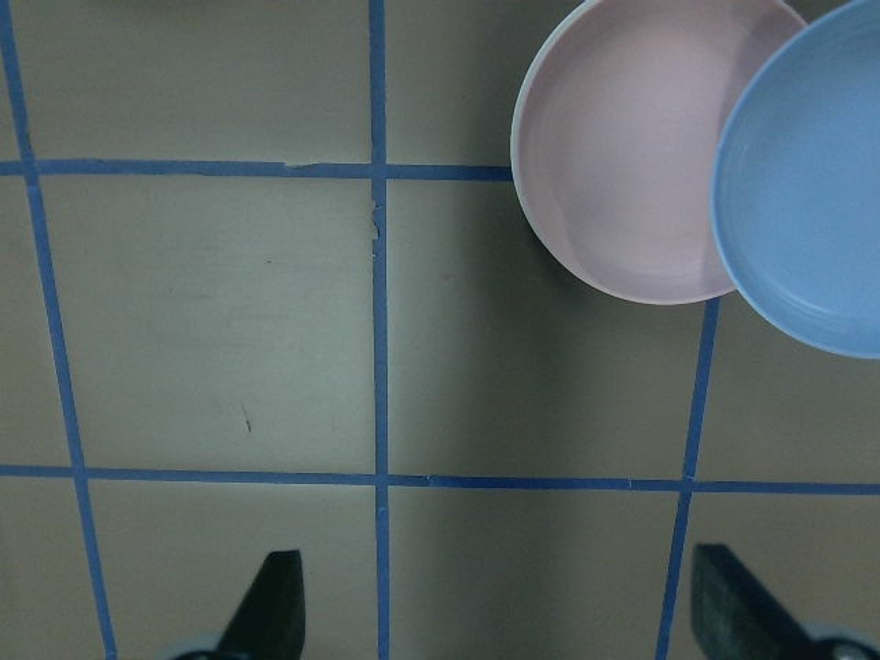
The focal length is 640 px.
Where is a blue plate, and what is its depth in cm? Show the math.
Location: (795, 186)
Edge pixels: (796, 37), (796, 336)
Size in the image = 336 - 37 = 299 px
Physical size ~ 17.1 cm
Distance = focal length * physical size / size in the image = 640 * 17.1 / 299 = 36.6 cm
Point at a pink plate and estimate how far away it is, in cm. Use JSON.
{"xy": [630, 90], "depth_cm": 41.3}
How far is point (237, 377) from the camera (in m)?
0.483
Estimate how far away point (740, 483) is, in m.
0.504
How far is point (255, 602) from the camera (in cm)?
12.1
